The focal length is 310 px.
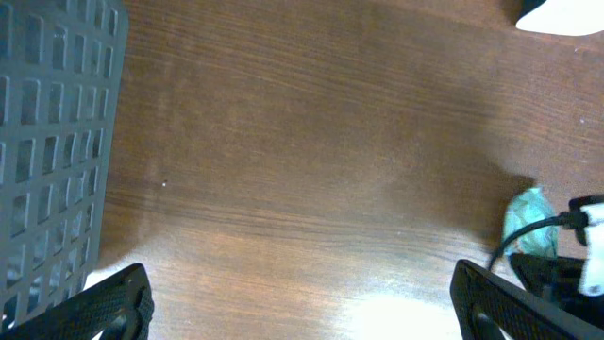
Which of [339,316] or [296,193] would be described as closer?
[296,193]

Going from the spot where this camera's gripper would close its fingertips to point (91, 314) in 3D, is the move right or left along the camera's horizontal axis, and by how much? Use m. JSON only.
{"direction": "left", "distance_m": 0.049}

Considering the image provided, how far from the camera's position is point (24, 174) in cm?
20.1

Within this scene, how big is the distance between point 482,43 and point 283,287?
0.36 m

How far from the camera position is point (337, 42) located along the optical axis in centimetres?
32.5

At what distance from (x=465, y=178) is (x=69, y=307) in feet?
1.24

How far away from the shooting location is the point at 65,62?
223 mm

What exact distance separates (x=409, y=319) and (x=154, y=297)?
1.037 ft

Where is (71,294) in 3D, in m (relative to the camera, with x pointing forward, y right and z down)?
(0.306, -0.234, 0.124)

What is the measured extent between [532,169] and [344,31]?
0.894ft

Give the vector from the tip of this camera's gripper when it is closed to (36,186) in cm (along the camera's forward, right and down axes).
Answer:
(12.0, -18.9, -2.3)

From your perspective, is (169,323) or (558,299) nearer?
(558,299)

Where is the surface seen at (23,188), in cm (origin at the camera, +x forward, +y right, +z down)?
(20.2, -18.7, 1.2)

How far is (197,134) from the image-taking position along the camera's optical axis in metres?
0.34

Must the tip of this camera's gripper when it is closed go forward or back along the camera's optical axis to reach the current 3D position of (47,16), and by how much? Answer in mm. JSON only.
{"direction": "forward", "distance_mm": 97}

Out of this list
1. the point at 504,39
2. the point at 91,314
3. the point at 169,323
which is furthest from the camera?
the point at 169,323

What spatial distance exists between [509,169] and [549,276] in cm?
13.5

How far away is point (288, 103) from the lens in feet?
1.09

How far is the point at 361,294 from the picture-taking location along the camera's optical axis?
37.7 cm

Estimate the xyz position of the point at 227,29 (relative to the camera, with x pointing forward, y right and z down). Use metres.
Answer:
(0.318, -0.079, -0.147)

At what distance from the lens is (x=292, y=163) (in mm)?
345

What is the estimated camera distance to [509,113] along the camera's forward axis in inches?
13.64

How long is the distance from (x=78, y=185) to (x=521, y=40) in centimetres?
47.7

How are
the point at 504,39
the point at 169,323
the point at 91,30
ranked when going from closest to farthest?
the point at 91,30, the point at 504,39, the point at 169,323

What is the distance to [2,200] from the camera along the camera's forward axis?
7.34 inches

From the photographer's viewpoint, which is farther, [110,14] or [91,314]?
[110,14]

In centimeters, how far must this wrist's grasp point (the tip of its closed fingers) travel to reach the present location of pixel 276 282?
29.4
